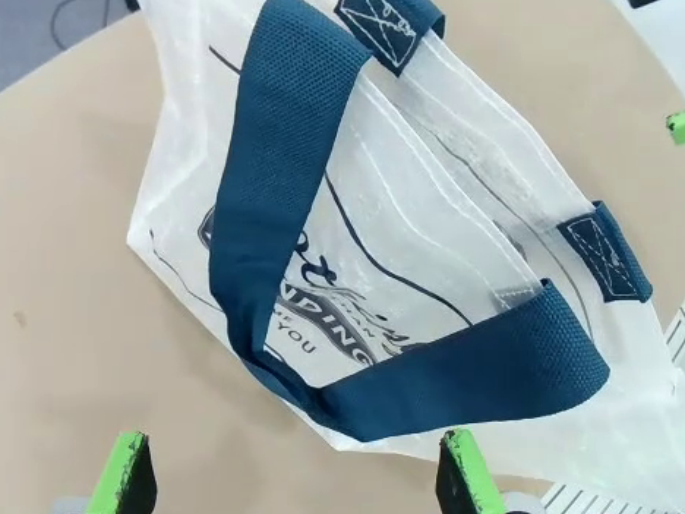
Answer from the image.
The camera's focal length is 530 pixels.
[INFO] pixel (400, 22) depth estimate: 17 centimetres
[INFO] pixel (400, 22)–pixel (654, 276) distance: 50 centimetres
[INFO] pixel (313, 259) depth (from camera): 22 centimetres
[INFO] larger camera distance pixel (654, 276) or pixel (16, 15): pixel (16, 15)
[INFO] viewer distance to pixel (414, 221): 17 centimetres
